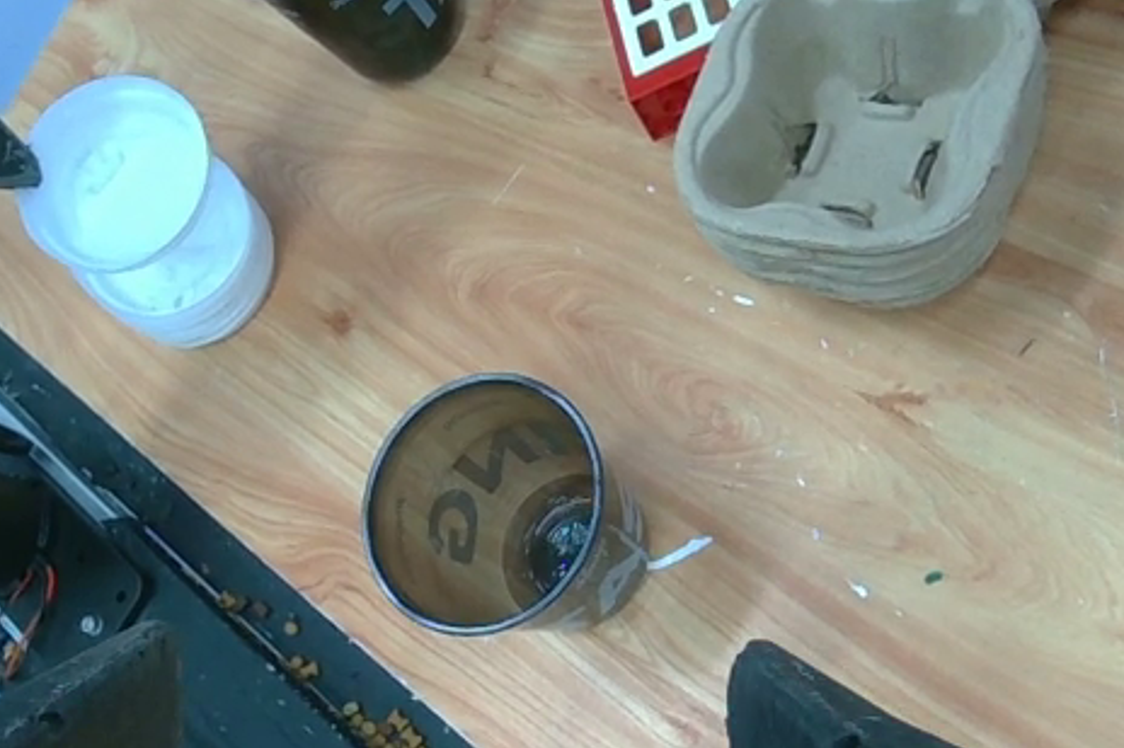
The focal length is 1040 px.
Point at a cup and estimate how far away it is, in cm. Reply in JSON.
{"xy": [500, 516], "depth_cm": 40.9}
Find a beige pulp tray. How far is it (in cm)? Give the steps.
Pixel: (856, 136)
Edge pixels: (721, 33), (1031, 150)
Apparent size = sqrt((1031 - 721)**2 + (150 - 33)**2) = 331 px
True size ~ 10.9 cm
Distance = focal length * true size / apparent size = 1040 * 10.9 / 331 = 34.2 cm
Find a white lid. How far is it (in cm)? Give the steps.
Pixel: (122, 148)
Edge pixels: (95, 269), (135, 75)
Apparent size = sqrt((135 - 95)**2 + (269 - 75)**2) = 198 px
True size ~ 8.7 cm
Distance = focal length * true size / apparent size = 1040 * 8.7 / 198 = 45.7 cm
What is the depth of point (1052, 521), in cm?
34.9
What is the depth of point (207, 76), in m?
0.593
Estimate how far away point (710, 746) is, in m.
0.384
